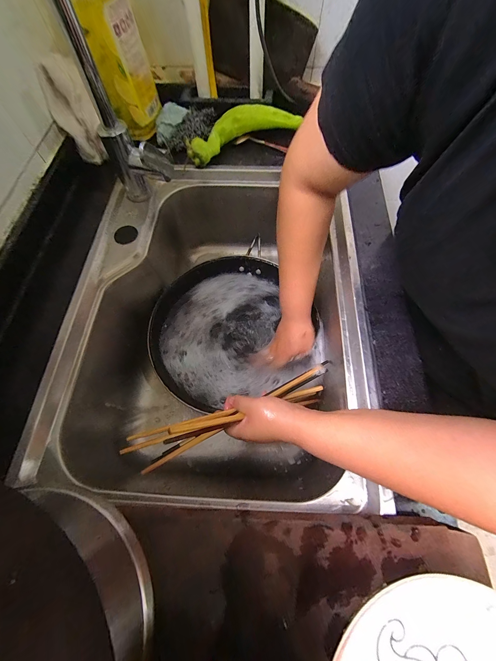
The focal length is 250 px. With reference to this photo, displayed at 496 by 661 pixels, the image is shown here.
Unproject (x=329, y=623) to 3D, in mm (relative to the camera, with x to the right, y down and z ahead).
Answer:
(69, 249, 216)

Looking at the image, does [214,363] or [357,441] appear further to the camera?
[214,363]

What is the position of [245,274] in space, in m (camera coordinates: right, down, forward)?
(-0.006, -0.122, 0.553)

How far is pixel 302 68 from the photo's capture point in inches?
19.35

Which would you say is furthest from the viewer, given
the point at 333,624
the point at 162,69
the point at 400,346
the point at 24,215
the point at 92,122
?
the point at 162,69

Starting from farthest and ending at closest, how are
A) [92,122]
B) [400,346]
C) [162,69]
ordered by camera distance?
[162,69]
[92,122]
[400,346]

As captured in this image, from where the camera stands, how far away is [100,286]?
401 mm

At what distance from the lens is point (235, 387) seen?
0.45m

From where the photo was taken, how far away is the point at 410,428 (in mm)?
239

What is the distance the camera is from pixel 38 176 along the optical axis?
43.5 centimetres

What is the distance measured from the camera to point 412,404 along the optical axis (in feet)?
1.03

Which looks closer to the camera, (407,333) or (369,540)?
(369,540)

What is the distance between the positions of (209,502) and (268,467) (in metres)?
0.18

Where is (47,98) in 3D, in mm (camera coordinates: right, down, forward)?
(-349, -405, 443)

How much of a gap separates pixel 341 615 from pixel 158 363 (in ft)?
1.31

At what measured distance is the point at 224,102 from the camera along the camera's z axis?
1.731ft

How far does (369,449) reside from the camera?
0.24 meters

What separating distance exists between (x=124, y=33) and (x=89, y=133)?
15.8 centimetres

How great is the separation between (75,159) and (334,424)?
0.64 metres

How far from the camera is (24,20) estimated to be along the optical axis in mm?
395

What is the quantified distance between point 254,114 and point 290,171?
0.930 ft

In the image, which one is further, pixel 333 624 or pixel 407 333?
pixel 407 333

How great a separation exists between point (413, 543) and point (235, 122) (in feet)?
2.23
